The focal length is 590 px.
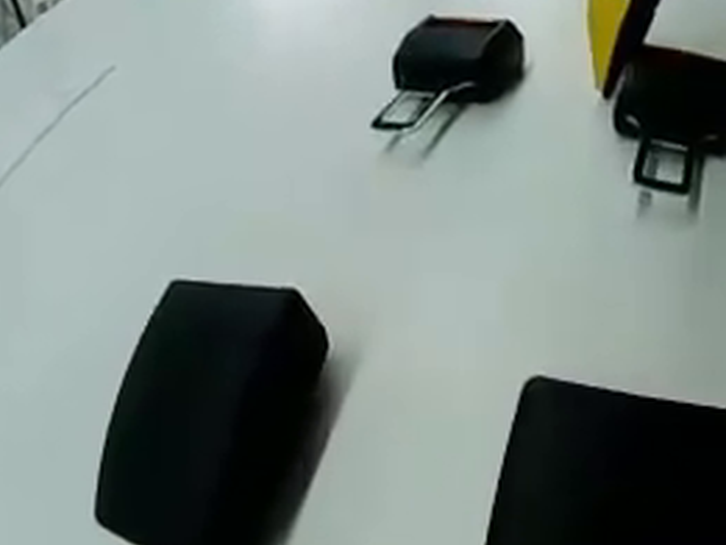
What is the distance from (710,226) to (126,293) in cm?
22.3

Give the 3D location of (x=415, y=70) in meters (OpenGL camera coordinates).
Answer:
(0.018, 0.091, -0.257)

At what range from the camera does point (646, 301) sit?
6.36 inches

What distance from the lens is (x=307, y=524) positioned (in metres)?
0.144

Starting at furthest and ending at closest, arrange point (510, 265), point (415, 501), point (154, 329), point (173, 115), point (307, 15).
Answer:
point (307, 15) → point (173, 115) → point (510, 265) → point (154, 329) → point (415, 501)

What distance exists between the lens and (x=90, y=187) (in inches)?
11.96

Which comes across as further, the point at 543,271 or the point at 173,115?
the point at 173,115

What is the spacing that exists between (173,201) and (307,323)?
134mm

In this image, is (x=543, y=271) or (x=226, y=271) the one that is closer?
(x=543, y=271)

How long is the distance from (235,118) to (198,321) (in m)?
0.172

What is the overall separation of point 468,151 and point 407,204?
0.122 ft

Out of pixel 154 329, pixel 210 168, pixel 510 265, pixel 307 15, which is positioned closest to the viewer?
pixel 154 329

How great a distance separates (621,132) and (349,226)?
114 mm

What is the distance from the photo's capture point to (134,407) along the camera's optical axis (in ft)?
0.483

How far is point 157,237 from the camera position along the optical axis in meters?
0.248

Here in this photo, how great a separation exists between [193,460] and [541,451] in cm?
8.4

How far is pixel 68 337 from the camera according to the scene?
0.224m

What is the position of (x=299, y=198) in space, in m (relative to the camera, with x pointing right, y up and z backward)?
(-0.027, 0.030, -0.237)

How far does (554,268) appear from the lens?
0.589 feet

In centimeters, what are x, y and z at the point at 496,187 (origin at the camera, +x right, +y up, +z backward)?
(4.8, 3.2, -21.3)

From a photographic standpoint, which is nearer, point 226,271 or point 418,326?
point 418,326

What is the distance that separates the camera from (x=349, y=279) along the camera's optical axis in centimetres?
19.8

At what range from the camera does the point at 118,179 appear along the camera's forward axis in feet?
0.979
